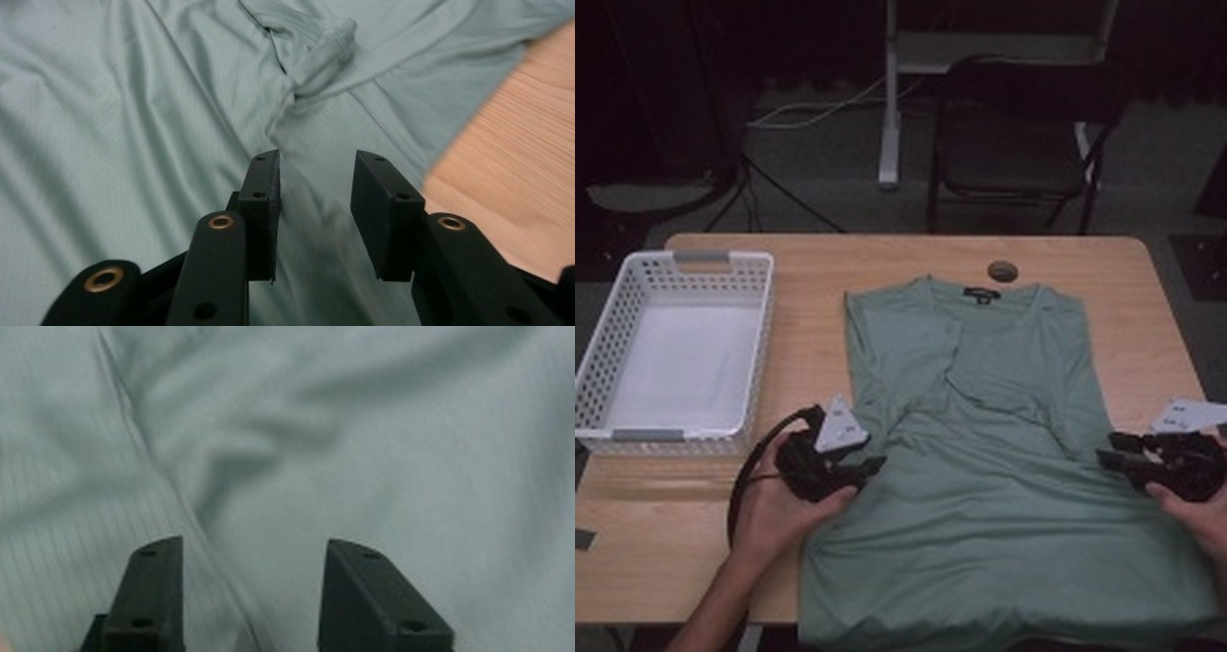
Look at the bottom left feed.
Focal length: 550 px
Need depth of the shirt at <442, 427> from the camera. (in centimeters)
Its depth is about 17.0cm.
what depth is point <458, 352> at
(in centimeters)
18.7cm from the camera.
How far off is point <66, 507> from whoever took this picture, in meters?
Its depth is about 0.143m.
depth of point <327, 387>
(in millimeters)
That's 178mm.
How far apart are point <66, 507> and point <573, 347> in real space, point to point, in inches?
They're about 6.5in apart.
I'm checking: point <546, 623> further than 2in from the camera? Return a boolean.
True
